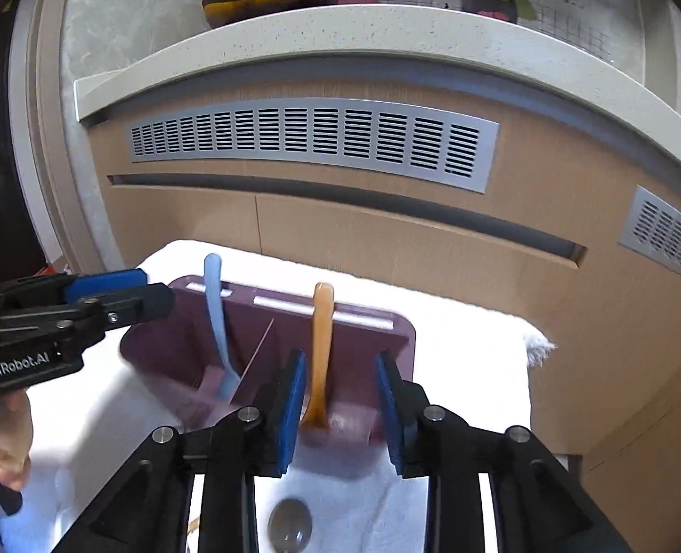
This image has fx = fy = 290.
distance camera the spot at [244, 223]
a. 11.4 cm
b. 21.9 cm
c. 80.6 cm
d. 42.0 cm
d
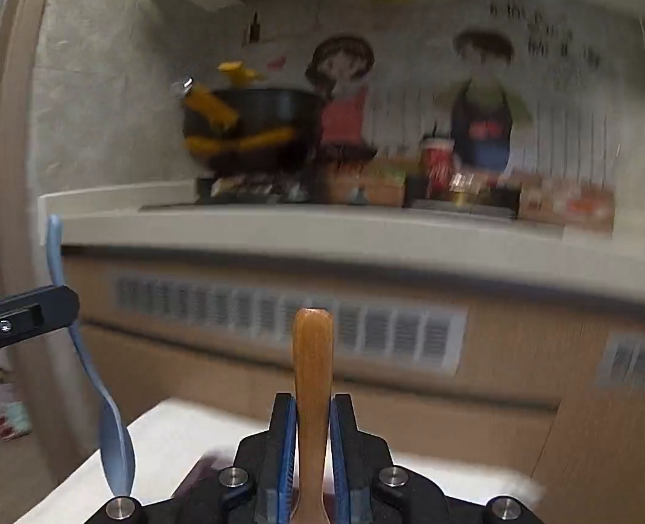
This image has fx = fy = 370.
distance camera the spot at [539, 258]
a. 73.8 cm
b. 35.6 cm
b
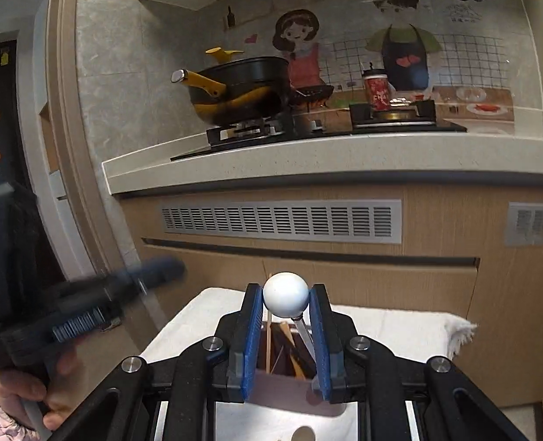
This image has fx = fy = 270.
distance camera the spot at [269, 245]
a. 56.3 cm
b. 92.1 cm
a
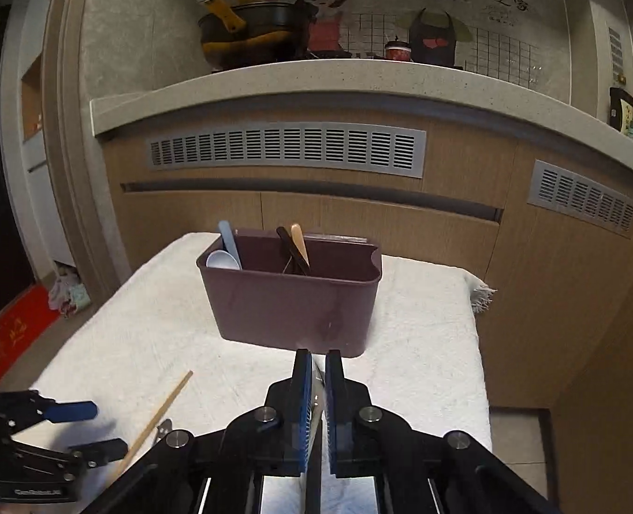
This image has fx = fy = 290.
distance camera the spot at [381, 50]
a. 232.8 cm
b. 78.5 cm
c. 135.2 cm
b
